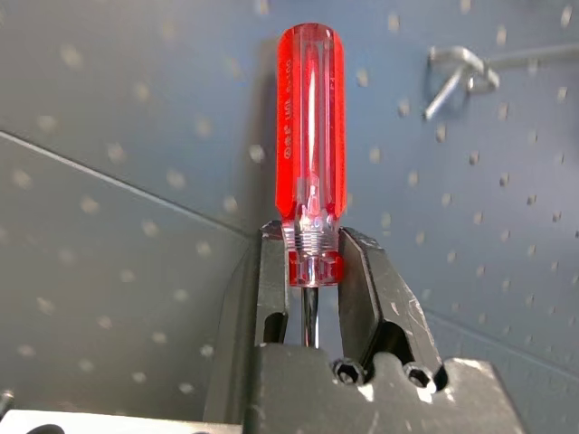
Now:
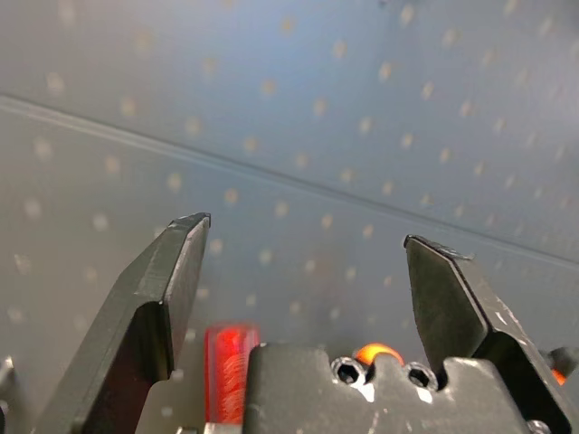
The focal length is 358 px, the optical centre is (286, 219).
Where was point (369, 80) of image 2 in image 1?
[397, 183]
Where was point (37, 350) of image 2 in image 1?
[40, 388]
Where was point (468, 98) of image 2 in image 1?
[482, 209]
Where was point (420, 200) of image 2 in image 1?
[423, 294]
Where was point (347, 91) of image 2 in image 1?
[376, 191]
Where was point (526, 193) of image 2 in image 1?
[520, 299]
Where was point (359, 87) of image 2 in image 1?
[387, 188]
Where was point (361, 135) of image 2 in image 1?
[381, 230]
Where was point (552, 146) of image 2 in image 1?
[549, 260]
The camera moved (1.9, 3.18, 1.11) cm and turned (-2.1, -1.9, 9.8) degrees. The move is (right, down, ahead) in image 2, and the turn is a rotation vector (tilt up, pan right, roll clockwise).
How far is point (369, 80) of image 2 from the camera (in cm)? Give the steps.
Match in image 1: (397, 183)
Lens distortion: small
Without the rotation = (397, 183) rotated by (2.1, 1.9, -9.8) degrees = (402, 150)
Parallax in y = 150 - 80 = 70 px
Pixels from centre = 150 - 219 = -69 px
Depth = (focal length · move down - pixels from centre · move ahead) / parallax = (358 · 3.18 - (-69) · 1.11) / 70 = (1138.44 - (-76.59)) / 70 = 1215.03 / 70 = 17.4 cm
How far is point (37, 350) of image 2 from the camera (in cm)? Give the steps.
Match in image 1: (40, 388)
Lens distortion: small
Without the rotation = (40, 388) rotated by (2.1, 1.9, -9.8) degrees = (91, 406)
Parallax in y = 406 - 350 = 56 px
Pixels from centre = 406 - 219 = 187 px
Depth = (focal length · move down - pixels from centre · move ahead) / parallax = (358 · 3.18 - 187 · 1.11) / 56 = (1138.44 - 207.57) / 56 = 930.87 / 56 = 16.6 cm
